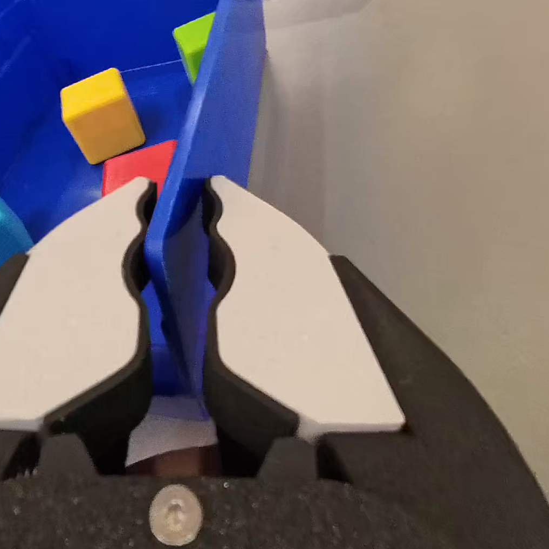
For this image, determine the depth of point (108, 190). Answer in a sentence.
Point (108, 190) is at a depth of 7.6 inches.
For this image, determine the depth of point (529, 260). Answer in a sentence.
Point (529, 260) is at a depth of 7.7 inches.
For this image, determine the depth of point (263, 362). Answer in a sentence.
Point (263, 362) is at a depth of 3.0 inches.
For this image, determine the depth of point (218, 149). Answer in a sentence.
Point (218, 149) is at a depth of 6.1 inches.
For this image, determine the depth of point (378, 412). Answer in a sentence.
Point (378, 412) is at a depth of 2.9 inches.
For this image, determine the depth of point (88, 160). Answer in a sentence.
Point (88, 160) is at a depth of 10.3 inches.
